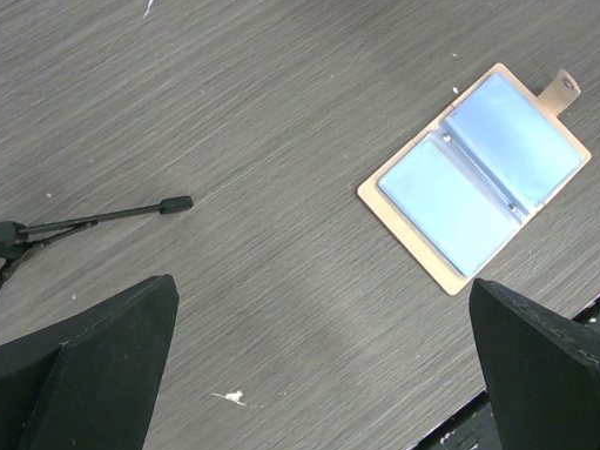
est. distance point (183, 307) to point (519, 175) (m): 0.259
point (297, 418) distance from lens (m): 0.343
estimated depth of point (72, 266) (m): 0.353
